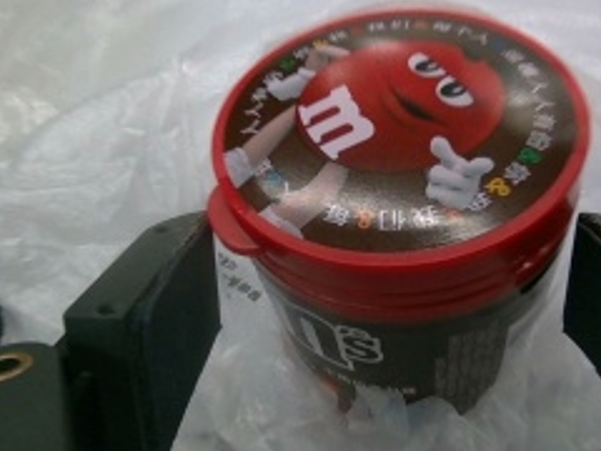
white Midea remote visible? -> no
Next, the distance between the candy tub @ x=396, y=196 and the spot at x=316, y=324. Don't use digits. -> two centimetres
